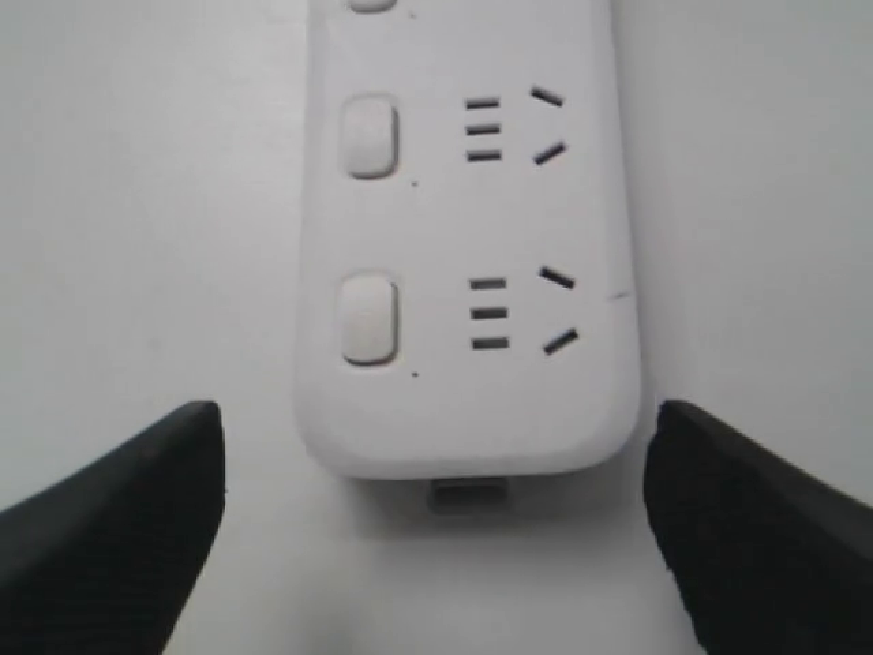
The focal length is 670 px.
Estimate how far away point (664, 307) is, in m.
0.165
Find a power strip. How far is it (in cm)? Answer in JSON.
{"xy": [468, 341], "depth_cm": 13.6}
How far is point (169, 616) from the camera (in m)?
0.100
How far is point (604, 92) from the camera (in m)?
0.150
